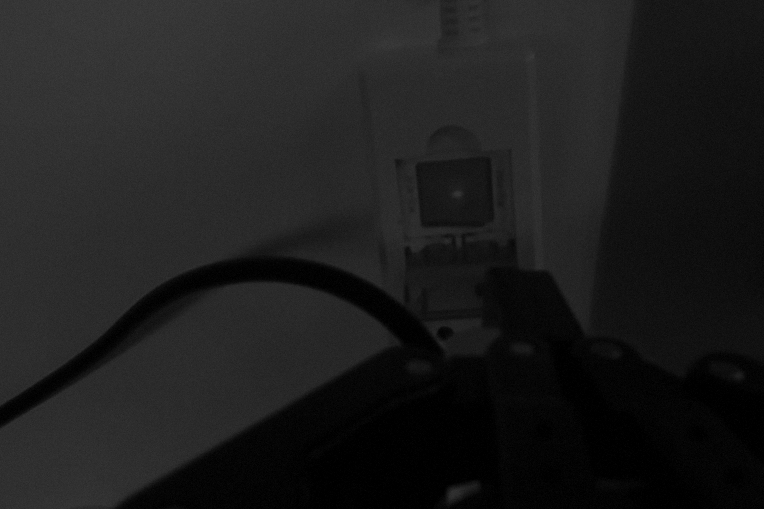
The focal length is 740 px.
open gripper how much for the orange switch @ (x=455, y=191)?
22 mm

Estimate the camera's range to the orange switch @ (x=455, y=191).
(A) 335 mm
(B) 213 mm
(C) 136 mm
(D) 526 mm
B

